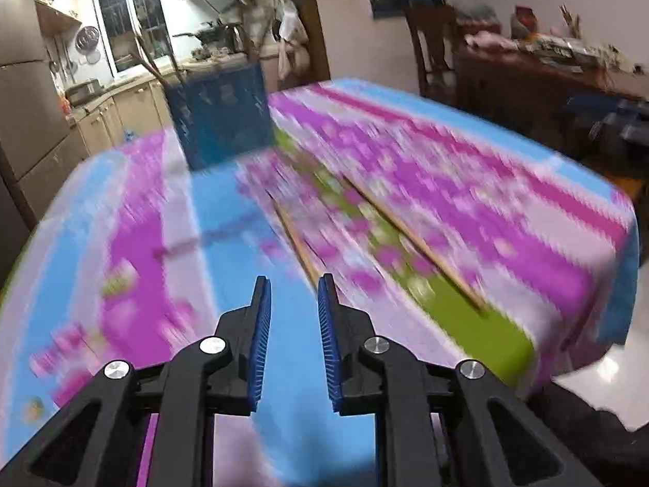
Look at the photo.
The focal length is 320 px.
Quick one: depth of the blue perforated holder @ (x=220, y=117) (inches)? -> 17.7 inches.
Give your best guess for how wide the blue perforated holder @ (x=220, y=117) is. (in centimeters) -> 14.5 centimeters.
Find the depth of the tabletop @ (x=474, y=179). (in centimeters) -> 32.4 centimeters.
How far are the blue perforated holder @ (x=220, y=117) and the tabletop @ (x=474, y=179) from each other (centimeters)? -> 35.3 centimeters.
